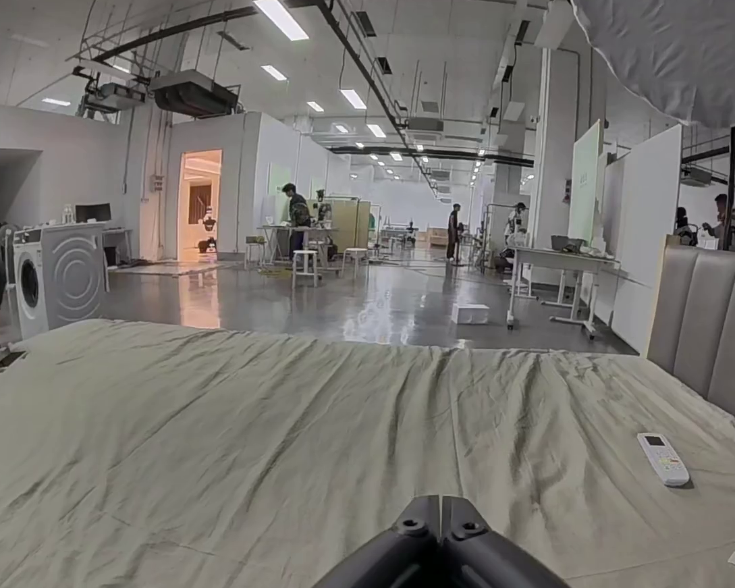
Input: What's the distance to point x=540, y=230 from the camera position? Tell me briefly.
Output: Seen from the camera, point x=540, y=230 lies at a depth of 211.5 inches.
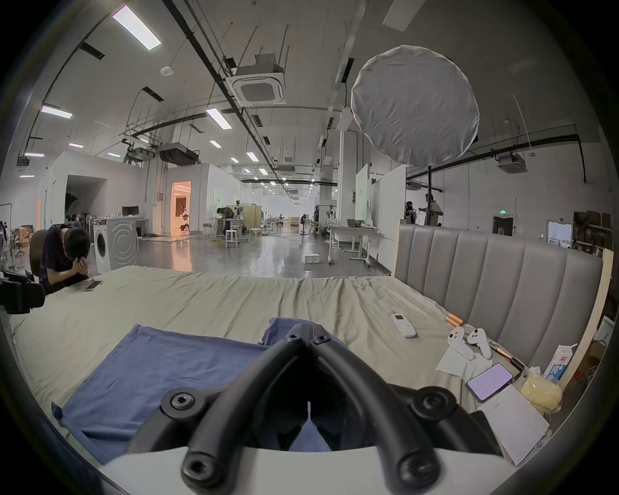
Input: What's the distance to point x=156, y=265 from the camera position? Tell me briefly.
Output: Seen from the camera, point x=156, y=265 lies at a depth of 105.8 inches.
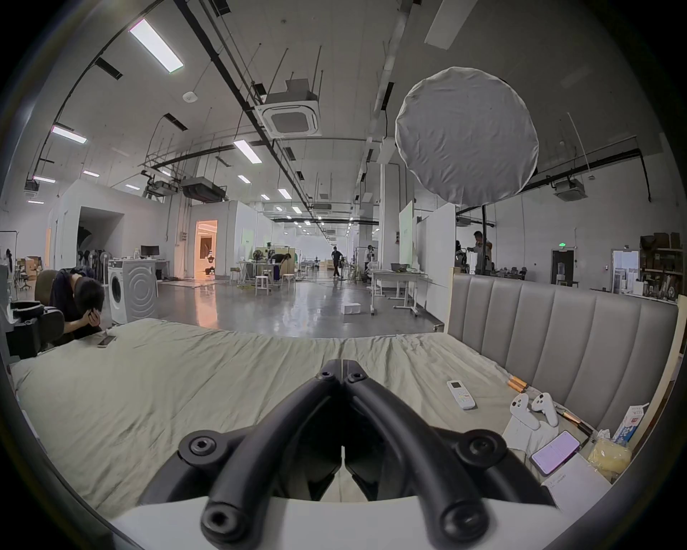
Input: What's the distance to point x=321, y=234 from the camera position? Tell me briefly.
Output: Seen from the camera, point x=321, y=234 lies at a depth of 291.8 inches.
